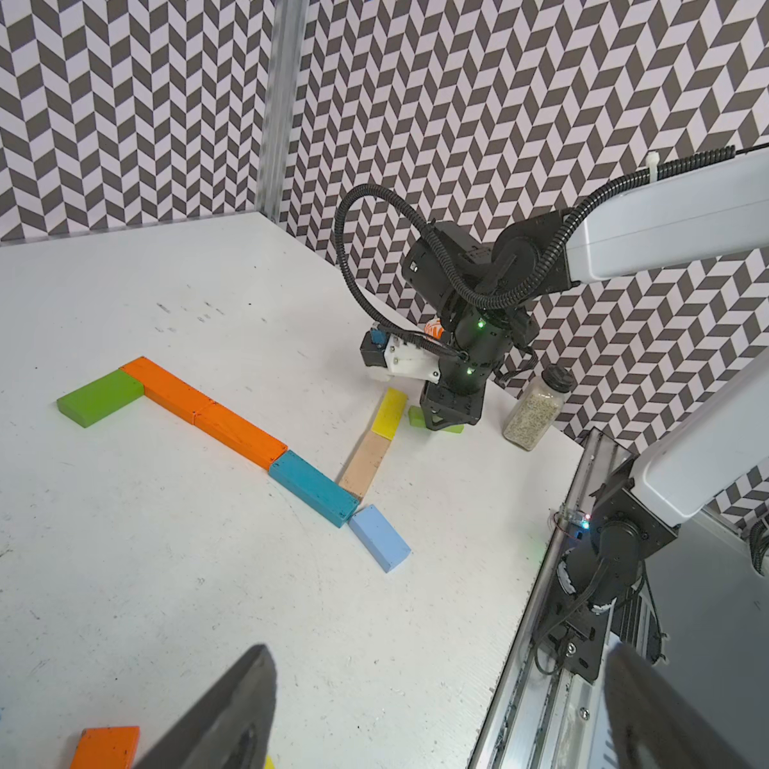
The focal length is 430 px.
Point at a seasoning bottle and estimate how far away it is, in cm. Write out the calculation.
Location: (536, 411)
Edge pixels: (513, 443), (563, 367)
Size in pixels = √((563 - 513)² + (443 - 367)²) = 91 px
Actual size ≈ 11.8 cm
Distance = focal length · actual size / size in pixels = 430 · 11.8 / 91 = 55.8 cm
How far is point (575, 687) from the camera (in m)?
0.40
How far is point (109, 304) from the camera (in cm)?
49.8
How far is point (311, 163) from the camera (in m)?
0.79
